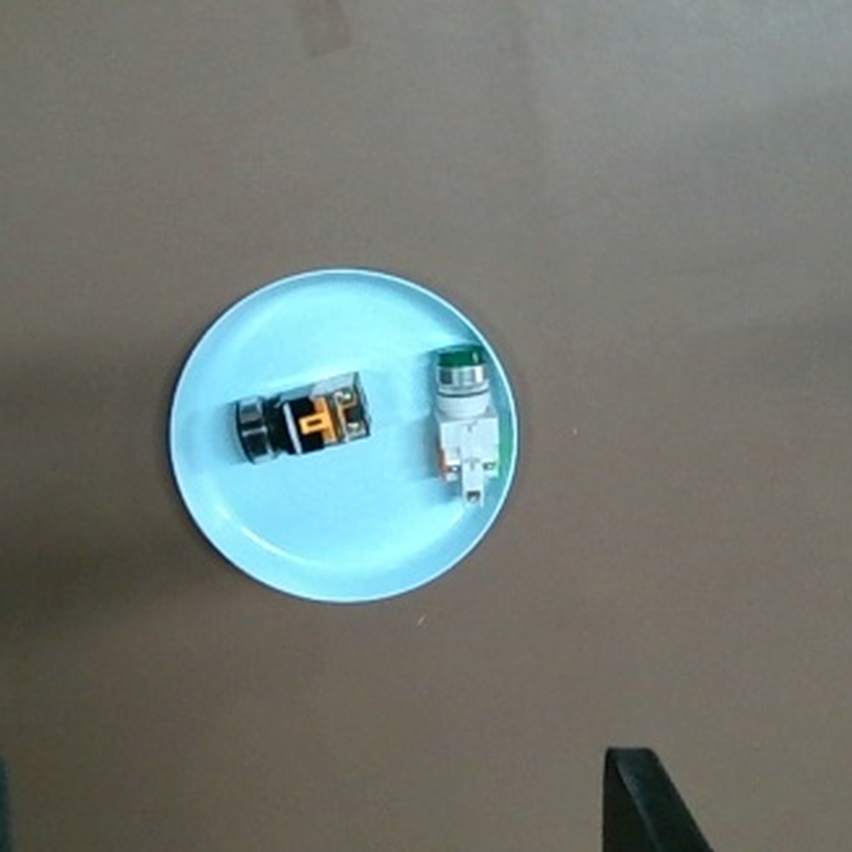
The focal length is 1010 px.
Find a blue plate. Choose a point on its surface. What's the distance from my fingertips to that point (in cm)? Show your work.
Where the fingertips would meet: at (314, 773), depth: about 16.4 cm
Blue plate: at (359, 523), depth: about 56.4 cm
Ahead = object depth - fingertip depth = 56.4 - 16.4 = 40.0 cm
Right of the fingertips: about 0.0 cm
Down from the fingertips: about 1.1 cm
Total distance = sqrt(ahead^2 + right^2 + down^2) = sqrt(40.0^2 + 0.0^2 + 1.1^2) = 40.0 cm
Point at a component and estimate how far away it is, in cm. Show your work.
Position in the image: (325, 414)
Edge pixels: (237, 435), (363, 404)
Size in pixels = sqrt((363 - 237)^2 + (435 - 404)^2) = 130 px
Actual size: about 6.8 cm
Distance = focal length * actual size / size in pixels = 1010 * 6.8 / 130 = 52.8 cm
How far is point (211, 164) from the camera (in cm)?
52.0
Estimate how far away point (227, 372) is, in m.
0.542
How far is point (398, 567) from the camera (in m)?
0.565
